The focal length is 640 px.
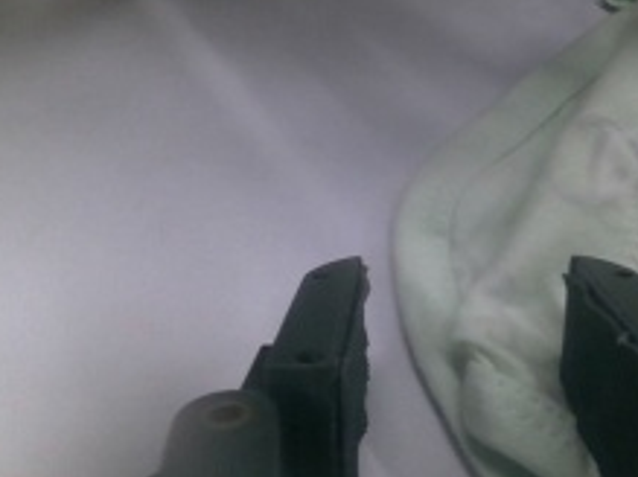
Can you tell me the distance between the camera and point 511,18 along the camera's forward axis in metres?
0.156

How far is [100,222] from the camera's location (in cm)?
13.8

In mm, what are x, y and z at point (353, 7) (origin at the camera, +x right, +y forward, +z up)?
(9, 165, 59)

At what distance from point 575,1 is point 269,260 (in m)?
0.103

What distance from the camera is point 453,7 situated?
0.527 ft

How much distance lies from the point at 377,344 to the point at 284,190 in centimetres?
4.1

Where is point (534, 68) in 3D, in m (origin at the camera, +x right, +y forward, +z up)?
(0.051, 0.146, 0.040)

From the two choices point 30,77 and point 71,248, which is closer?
point 71,248

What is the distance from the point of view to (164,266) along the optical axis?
130 millimetres

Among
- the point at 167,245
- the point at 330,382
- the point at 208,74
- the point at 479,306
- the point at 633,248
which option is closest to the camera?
the point at 330,382

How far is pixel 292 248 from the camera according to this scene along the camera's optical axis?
0.128 metres

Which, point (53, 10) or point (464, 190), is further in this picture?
point (53, 10)

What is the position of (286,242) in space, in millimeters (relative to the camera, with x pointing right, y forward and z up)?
(-6, 129, -1)

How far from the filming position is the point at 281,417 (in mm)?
71

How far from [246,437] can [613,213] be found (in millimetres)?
66

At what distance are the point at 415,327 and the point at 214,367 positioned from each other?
37mm

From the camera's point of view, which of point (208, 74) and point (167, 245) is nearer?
point (167, 245)

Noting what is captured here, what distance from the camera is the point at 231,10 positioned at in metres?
0.170

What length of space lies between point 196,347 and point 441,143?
0.066 m

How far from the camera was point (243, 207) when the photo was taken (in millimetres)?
135

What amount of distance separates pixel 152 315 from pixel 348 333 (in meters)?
0.058

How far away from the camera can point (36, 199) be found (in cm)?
14.4

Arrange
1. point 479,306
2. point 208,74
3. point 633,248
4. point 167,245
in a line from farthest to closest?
point 208,74 > point 167,245 > point 479,306 > point 633,248
